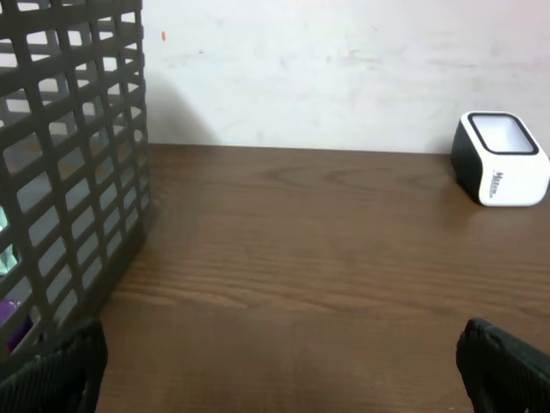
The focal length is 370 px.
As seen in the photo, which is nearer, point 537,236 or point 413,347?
point 413,347

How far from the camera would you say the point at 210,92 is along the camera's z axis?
0.580 metres

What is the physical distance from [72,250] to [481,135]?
47.5 cm

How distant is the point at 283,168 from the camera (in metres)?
0.552

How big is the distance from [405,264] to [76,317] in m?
0.295

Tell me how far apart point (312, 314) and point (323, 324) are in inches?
0.52

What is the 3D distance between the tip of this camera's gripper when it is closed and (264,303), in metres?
0.240

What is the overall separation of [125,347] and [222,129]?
399 mm

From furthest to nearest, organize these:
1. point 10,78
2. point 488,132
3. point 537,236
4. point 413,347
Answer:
point 488,132 > point 537,236 > point 413,347 > point 10,78

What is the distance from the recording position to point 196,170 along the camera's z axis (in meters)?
0.545

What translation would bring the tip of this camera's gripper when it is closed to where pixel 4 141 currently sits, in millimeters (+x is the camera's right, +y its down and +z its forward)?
(-126, -64, 78)

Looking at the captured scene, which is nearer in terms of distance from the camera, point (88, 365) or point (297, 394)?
point (88, 365)

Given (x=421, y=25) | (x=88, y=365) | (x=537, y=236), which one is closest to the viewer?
(x=88, y=365)

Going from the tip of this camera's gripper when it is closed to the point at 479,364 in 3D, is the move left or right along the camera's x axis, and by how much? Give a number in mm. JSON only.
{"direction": "right", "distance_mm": 46}

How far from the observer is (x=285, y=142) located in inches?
24.23

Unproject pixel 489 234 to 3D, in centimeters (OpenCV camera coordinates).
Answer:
(24.5, 3.2, 41.8)

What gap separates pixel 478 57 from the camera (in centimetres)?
53.0

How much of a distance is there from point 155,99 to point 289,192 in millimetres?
275

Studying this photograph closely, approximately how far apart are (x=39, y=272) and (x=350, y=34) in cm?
48.5

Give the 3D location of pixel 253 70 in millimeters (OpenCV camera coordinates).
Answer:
(-32, -204, 559)

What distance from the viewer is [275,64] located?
553 millimetres

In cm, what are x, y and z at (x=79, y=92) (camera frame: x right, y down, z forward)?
(-12.4, -7.2, 23.6)

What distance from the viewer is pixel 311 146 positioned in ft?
2.018

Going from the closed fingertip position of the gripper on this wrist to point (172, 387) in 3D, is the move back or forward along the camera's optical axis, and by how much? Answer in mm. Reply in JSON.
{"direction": "forward", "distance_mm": 167}

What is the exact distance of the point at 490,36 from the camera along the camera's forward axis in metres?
0.514

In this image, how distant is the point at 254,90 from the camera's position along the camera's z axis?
57.4 cm

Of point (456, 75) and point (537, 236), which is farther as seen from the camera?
point (456, 75)
